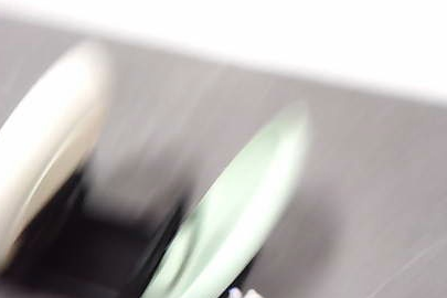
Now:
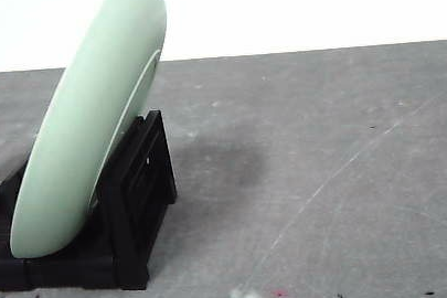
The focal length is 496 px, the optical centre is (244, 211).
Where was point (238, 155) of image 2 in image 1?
[318, 221]
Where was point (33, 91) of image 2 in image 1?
[143, 74]
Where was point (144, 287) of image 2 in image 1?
out of view
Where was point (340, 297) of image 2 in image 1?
out of view
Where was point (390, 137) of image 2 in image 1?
out of view
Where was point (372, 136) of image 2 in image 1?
[440, 234]
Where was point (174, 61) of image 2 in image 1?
[276, 68]
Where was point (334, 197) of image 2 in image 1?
out of view
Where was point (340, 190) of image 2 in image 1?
[398, 294]
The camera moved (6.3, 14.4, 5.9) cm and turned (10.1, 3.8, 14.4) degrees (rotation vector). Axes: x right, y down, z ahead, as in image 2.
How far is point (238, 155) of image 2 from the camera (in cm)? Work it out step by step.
Match in image 1: (318, 221)
Lens distortion: small
Corrected for the turn = (318, 221) rotated by (-10.1, -3.8, -14.4) degrees = (297, 293)
Parallax in y = 293 − 155 = 138 px
Pixels from centre = 293 − 211 = 82 px
Depth = (focal length × move down − pixels from centre × move ahead) ÷ parallax = (496 × 14.4 − 82 × 5.9) ÷ 138 = (7142.4 − 483.8) ÷ 138 = 6658.6 ÷ 138 = 48.3 cm
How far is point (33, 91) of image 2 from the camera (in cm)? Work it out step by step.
Match in image 1: (143, 74)
Lens distortion: small
Corrected for the turn = (143, 74) rotated by (-10.1, -3.8, -14.4) degrees = (92, 195)
Parallax in y = 195 − 91 = 104 px
Pixels from centre = 195 − 211 = -16 px
Depth = (focal length × move down − pixels from centre × move ahead) ÷ parallax = (496 × 14.4 − (-16) × 5.9) ÷ 104 = (7142.4 − (-94.4)) ÷ 104 = 7236.8 ÷ 104 = 69.6 cm
